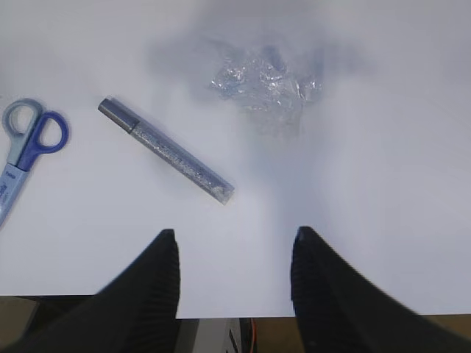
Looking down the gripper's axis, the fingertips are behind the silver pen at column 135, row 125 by 7.2 in.
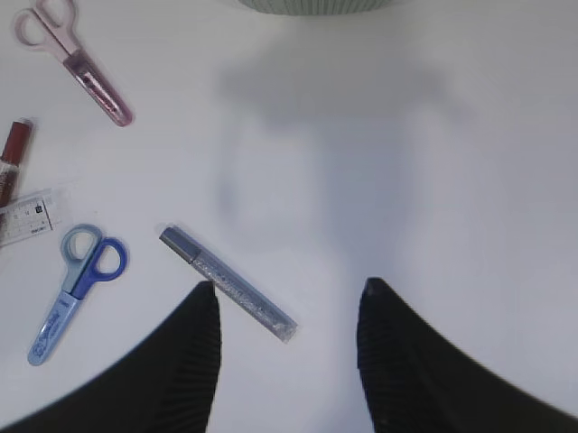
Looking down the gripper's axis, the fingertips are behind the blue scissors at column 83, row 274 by 8.1 in.
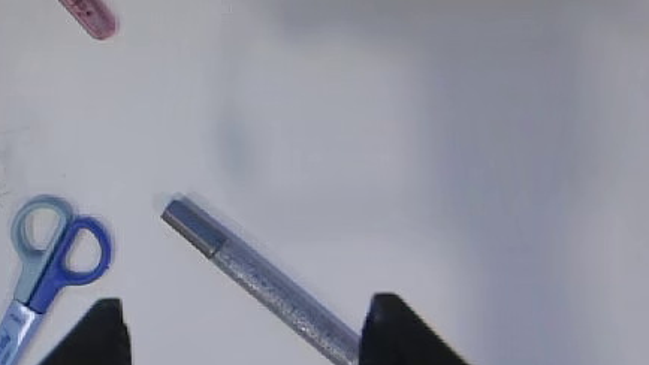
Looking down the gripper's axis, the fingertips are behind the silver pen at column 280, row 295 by 7.5 in.
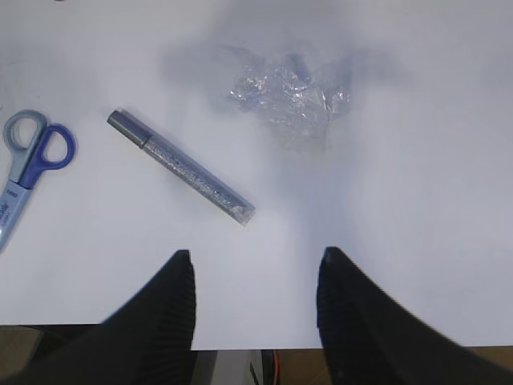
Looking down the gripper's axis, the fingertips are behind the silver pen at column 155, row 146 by 7.1 in.
